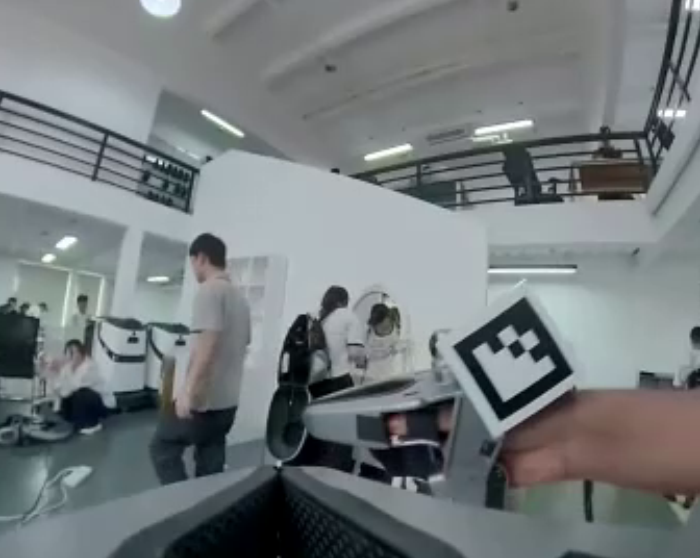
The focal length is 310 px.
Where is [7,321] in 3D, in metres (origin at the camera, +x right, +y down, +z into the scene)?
(-3.442, 0.361, 1.999)

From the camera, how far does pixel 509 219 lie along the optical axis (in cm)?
383.9

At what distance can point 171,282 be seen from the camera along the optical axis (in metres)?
7.635

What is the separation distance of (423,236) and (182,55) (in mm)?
5049

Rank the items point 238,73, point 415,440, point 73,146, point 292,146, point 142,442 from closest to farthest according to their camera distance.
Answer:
point 415,440 < point 142,442 < point 73,146 < point 238,73 < point 292,146

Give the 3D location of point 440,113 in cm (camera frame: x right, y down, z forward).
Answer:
(202.4, -352.0, 652.6)

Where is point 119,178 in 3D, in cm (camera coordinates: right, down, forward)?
(-307.6, -149.7, 351.6)

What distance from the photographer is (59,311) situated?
5.574m

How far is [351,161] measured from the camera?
7.867 metres

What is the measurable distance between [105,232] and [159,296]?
443.8 centimetres

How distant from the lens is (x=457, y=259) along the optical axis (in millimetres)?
2385

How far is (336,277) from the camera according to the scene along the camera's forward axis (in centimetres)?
287.4

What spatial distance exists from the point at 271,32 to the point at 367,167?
378.5cm

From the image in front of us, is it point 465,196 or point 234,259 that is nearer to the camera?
point 234,259

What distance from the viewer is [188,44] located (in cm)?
430.3

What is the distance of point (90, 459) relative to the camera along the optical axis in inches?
60.14

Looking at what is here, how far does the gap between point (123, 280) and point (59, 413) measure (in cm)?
187.1

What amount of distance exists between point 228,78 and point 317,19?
6.217 feet

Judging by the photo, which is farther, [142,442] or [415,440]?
[142,442]

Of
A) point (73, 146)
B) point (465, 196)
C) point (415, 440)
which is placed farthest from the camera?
point (465, 196)

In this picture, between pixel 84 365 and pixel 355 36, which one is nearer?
pixel 84 365

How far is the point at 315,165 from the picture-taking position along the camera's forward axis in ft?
23.199

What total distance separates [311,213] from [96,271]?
6872 mm
